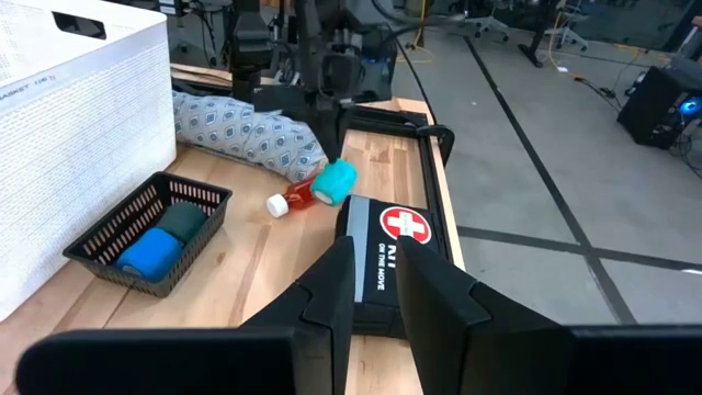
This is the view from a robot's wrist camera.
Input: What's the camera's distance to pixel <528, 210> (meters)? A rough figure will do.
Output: 2.0 meters
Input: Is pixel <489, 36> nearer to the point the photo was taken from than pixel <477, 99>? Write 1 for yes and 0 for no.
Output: 0
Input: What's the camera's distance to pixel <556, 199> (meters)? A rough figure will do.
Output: 2.1 meters
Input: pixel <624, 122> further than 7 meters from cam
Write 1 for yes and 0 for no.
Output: 0
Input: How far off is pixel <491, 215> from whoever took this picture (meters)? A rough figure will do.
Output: 1.9 meters
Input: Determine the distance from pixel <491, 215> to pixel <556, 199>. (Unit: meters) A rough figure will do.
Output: 0.5 meters
